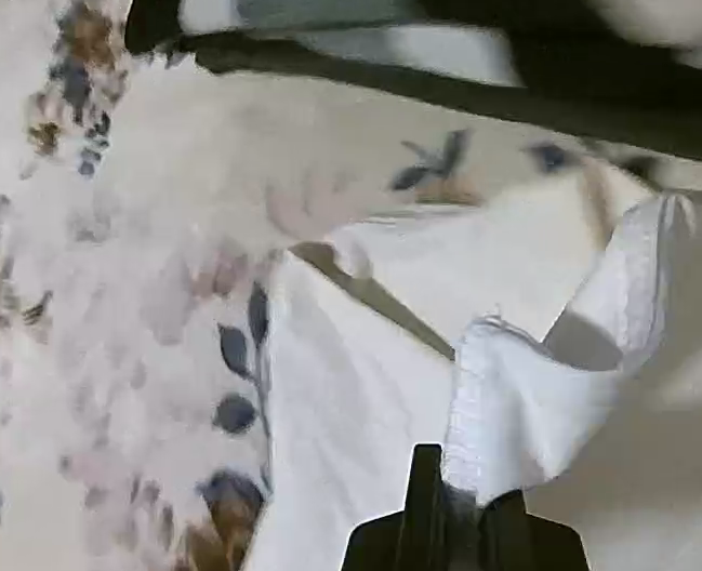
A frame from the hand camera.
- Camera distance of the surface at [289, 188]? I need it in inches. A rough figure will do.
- 13 in
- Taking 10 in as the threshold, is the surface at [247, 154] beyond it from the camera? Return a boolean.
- true
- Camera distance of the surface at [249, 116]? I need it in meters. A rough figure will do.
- 0.35 m
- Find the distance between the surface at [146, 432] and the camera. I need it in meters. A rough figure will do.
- 0.36 m
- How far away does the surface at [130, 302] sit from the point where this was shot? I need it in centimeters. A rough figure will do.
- 38 cm
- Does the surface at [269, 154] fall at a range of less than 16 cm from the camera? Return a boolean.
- false
